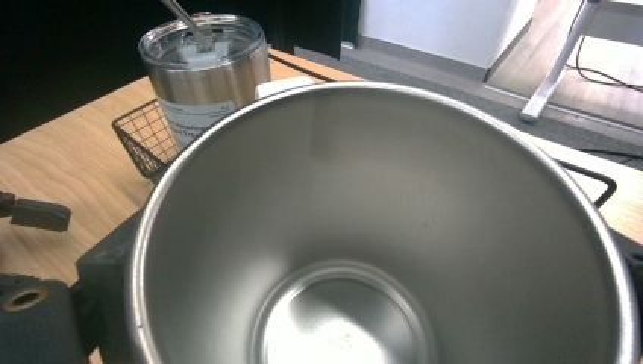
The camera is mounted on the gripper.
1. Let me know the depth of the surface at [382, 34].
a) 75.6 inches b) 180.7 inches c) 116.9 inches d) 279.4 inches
a) 75.6 inches
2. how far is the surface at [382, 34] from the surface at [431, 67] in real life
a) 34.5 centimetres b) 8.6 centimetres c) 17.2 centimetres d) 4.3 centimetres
a) 34.5 centimetres
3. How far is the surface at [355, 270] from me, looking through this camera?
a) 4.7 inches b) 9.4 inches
a) 4.7 inches
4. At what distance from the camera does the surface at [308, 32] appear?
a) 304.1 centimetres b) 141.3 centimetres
b) 141.3 centimetres
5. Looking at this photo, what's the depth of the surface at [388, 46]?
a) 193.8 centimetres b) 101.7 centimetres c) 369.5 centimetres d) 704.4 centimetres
a) 193.8 centimetres
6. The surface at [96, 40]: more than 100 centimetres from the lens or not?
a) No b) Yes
a) No
